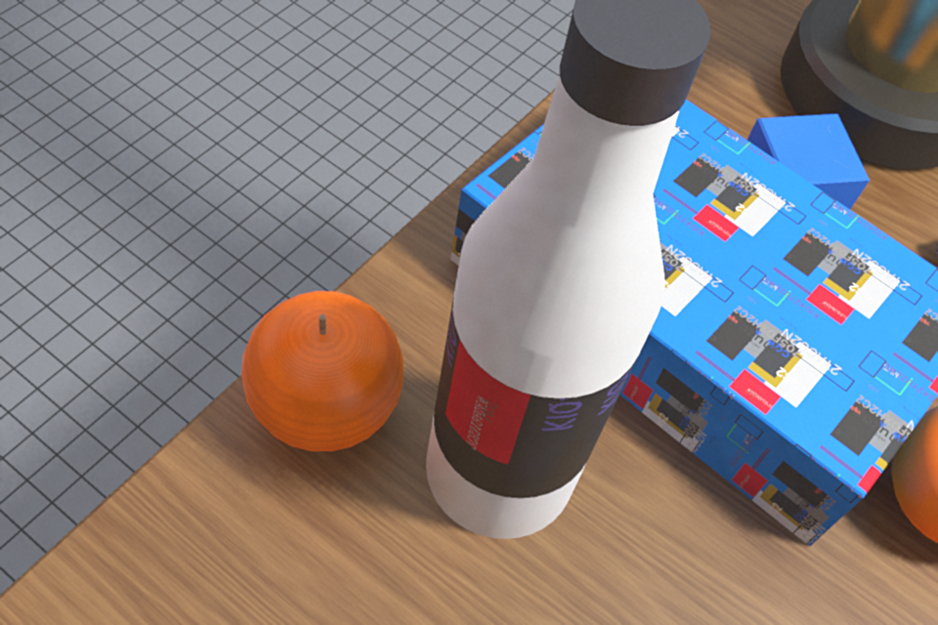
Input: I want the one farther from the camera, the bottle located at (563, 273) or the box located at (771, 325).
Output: The box, it's more distant.
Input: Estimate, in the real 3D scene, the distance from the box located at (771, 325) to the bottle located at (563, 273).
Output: Close to 16.7 cm.
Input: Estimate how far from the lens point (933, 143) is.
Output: Looks like 50.8 cm.
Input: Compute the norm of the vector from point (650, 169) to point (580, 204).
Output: Straight line: 1.9 cm.
